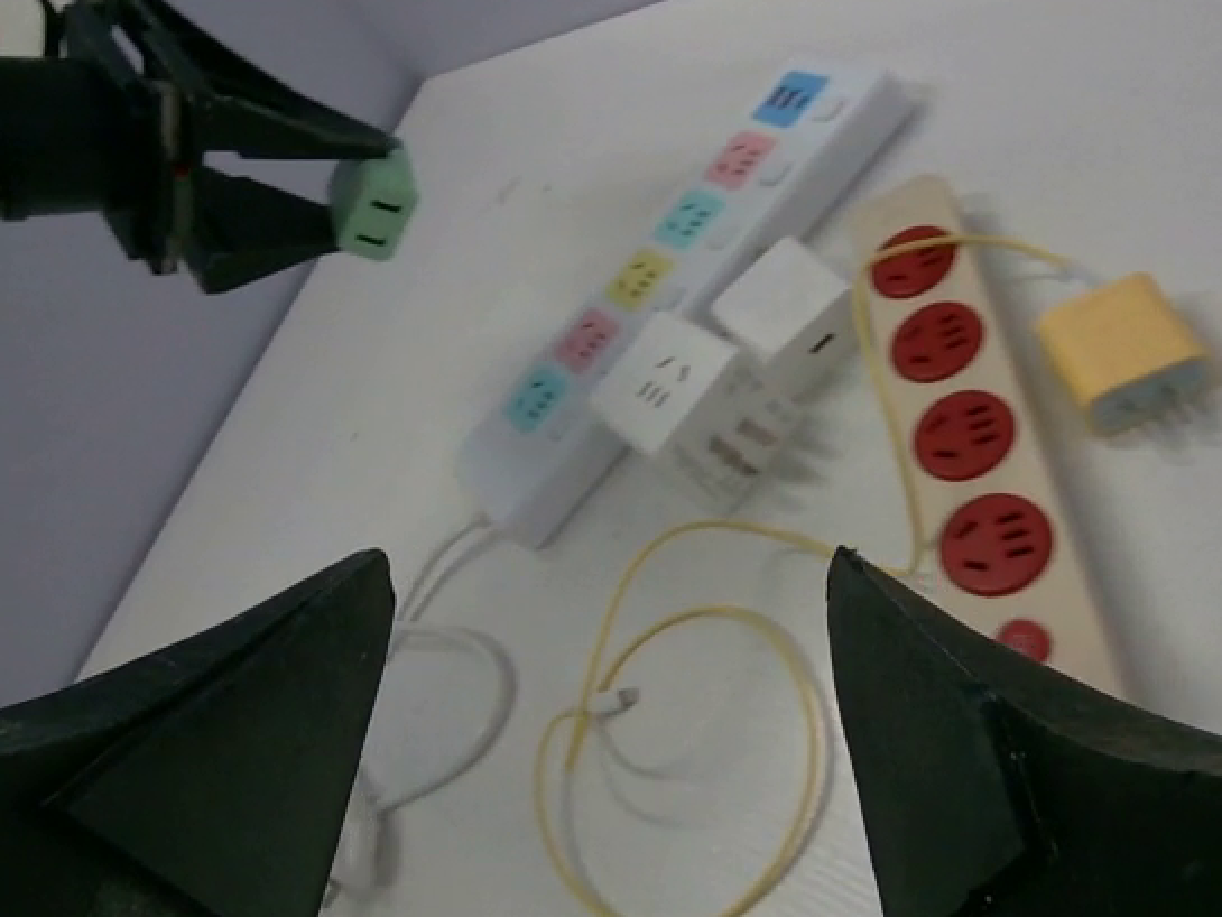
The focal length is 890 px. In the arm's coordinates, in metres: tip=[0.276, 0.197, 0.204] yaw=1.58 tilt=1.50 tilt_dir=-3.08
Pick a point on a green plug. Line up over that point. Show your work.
Green plug: pixel (373, 193)
Going straight down, the gripper lands at: (987, 811)
Error right in the picture ≈ -0.152 m
Error up in the picture ≈ 0.239 m
Picture right, in the arm's axes = (cos(yaw), sin(yaw)) = (cos(1.58), sin(1.58)) = (-0.009, 1.000)
Picture up, in the arm's axes = (-sin(yaw), cos(yaw)) = (-1.000, -0.009)
Move = error right * picture right + error up * picture up = -0.152 * (-0.009, 1.000) + 0.239 * (-1.000, -0.009) = (-0.238, -0.154) m
Target = tip + move = (0.276, 0.197) + (-0.238, -0.154) = (0.038, 0.043) m
Distance to move = sqrt((-0.238)^2 + (-0.154)^2) = 0.283 m
Already lined up (within 0.02 m)? 0.283 >= 0.02, so no
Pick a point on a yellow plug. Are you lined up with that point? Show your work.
Yellow plug: pixel (1128, 362)
Going straight down, the gripper lands at: (987, 811)
Error right in the picture ≈ 0.084 m
Error up in the picture ≈ 0.126 m
Picture right, in the arm's axes = (cos(yaw), sin(yaw)) = (cos(1.58), sin(1.58)) = (-0.009, 1.000)
Picture up, in the arm's axes = (-sin(yaw), cos(yaw)) = (-1.000, -0.009)
Move = error right * picture right + error up * picture up = 0.084 * (-0.009, 1.000) + 0.126 * (-1.000, -0.009) = (-0.127, 0.083) m
Target = tip + move = (0.276, 0.197) + (-0.127, 0.083) = (0.149, 0.280) m
Distance to move = sqrt((-0.127)^2 + 0.083^2) = 0.152 m
Lined up (within 0.02 m)? 0.152 >= 0.02, so no
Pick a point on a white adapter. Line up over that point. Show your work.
White adapter: pixel (785, 310)
Going straight down, the gripper lands at: (987, 811)
Error right in the picture ≈ -0.032 m
Error up in the picture ≈ 0.212 m
Picture right, in the arm's axes = (cos(yaw), sin(yaw)) = (cos(1.58), sin(1.58)) = (-0.009, 1.000)
Picture up, in the arm's axes = (-sin(yaw), cos(yaw)) = (-1.000, -0.009)
Move = error right * picture right + error up * picture up = -0.032 * (-0.009, 1.000) + 0.212 * (-1.000, -0.009) = (-0.212, -0.034) m
Target = tip + move = (0.276, 0.197) + (-0.212, -0.034) = (0.064, 0.163) m
Distance to move = sqrt((-0.212)^2 + (-0.034)^2) = 0.215 m
Already lined up (within 0.02 m)? 0.215 >= 0.02, so no
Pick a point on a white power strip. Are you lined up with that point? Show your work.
White power strip: pixel (537, 456)
Going straight down, the gripper lands at: (987, 811)
Error right in the picture ≈ -0.175 m
Error up in the picture ≈ 0.191 m
Picture right, in the arm's axes = (cos(yaw), sin(yaw)) = (cos(1.58), sin(1.58)) = (-0.009, 1.000)
Picture up, in the arm's axes = (-sin(yaw), cos(yaw)) = (-1.000, -0.009)
Move = error right * picture right + error up * picture up = -0.175 * (-0.009, 1.000) + 0.191 * (-1.000, -0.009) = (-0.189, -0.177) m
Target = tip + move = (0.276, 0.197) + (-0.189, -0.177) = (0.087, 0.020) m
Distance to move = sqrt((-0.189)^2 + (-0.177)^2) = 0.259 m
Lined up (within 0.02 m)? 0.259 >= 0.02, so no
